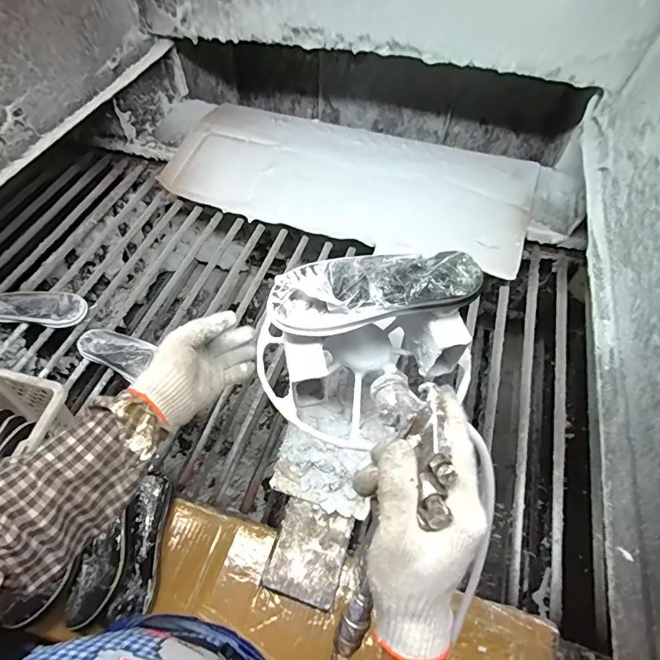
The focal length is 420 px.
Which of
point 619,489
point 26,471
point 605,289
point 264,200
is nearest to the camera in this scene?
point 26,471

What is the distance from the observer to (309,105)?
177.3 cm

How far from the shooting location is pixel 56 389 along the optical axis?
0.60 m

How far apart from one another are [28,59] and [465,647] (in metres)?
1.41

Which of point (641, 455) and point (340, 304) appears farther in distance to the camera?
point (641, 455)

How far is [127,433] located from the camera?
0.40 metres

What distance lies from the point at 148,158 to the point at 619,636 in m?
1.50

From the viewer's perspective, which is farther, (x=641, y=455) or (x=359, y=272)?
(x=641, y=455)

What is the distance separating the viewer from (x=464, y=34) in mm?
1078

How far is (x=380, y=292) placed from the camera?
0.45 m

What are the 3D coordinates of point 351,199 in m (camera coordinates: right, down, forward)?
(0.053, -0.345, 1.154)

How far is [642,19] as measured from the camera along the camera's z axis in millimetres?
937

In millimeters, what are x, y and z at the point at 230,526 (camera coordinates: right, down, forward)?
(-166, 326, 655)

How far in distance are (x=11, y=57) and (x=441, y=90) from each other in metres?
1.34

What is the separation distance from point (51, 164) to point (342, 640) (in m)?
1.51

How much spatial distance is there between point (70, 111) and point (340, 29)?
0.72 meters

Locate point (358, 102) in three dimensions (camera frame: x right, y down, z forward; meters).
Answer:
(0.103, -0.893, 1.734)

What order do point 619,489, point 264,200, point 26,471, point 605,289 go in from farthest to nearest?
point 264,200, point 605,289, point 619,489, point 26,471

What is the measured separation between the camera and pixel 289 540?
61.9 centimetres

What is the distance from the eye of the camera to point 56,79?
1009 mm

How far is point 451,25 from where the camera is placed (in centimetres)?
107.7

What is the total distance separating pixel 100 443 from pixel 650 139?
103.5 cm
